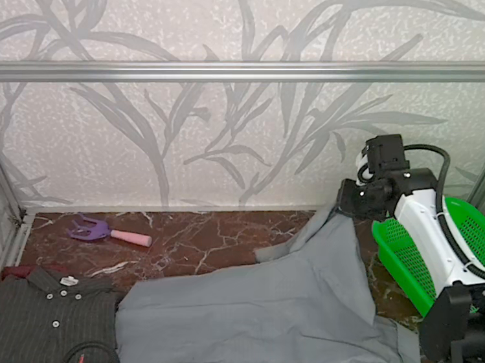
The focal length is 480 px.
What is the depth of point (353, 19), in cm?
91.9
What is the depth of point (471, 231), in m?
1.130
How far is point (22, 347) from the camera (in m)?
0.915
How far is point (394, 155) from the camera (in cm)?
82.1
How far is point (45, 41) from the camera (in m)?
0.946
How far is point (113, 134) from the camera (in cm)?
111.7
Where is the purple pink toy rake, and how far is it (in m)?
(91, 230), 1.213 m
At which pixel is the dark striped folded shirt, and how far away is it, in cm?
(41, 318), 96.7 cm
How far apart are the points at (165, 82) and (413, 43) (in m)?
0.511
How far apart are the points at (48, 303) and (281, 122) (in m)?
0.653
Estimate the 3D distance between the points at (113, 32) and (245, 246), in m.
0.551
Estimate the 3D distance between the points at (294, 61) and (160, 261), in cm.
53.7
